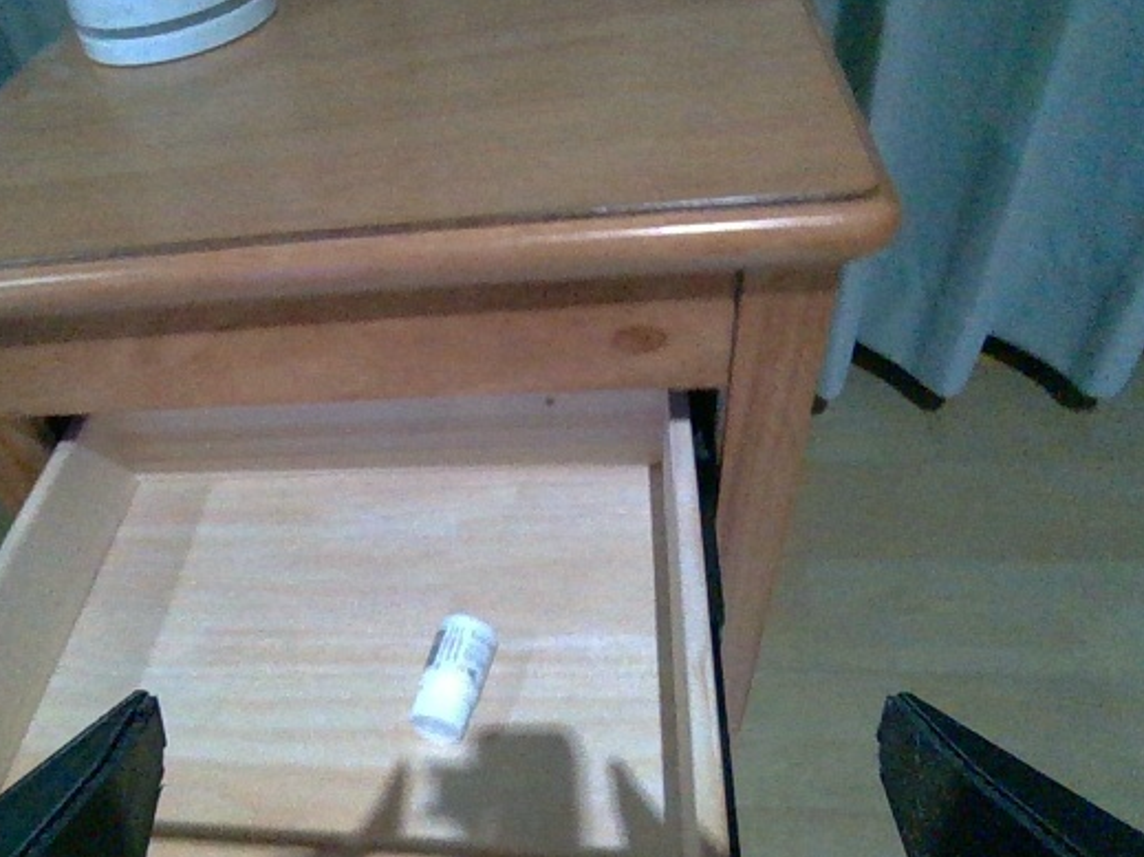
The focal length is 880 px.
Operator: I'm wondering whether the medicine bottle seen at (450,675) is less wide than 0.014 metres.
Robot: No
Operator: How long does the medicine bottle seen at (450,675) measure from end to end (m)? Tell me briefly.
Robot: About 0.064 metres.
Operator: How far is the medicine bottle seen at (450,675) from where the picture was taken (m)? Answer in a sentence.
Robot: That's 0.429 metres.
